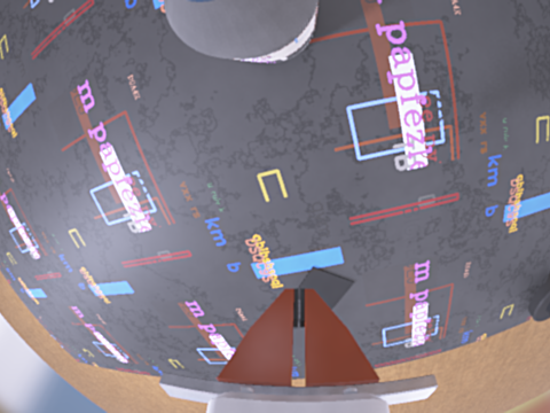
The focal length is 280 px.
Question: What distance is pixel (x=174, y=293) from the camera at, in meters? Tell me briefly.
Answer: Pixel (x=174, y=293) has a depth from the camera of 0.294 m.

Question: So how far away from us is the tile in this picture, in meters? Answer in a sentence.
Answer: In camera coordinates, the tile has a depth of 0.273 m.

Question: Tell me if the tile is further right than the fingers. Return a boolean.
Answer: True

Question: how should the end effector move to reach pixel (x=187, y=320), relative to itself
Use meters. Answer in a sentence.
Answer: The three-part move needed to put the fingertips on pixel (x=187, y=320) is 0.145 m to the left, 0.183 m down and 0.109 m forward.

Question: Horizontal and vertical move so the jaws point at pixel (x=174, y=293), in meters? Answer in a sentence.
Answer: Depth aside, aligning with pixel (x=174, y=293) needs a move of 0.147 m to the left and 0.132 m down.

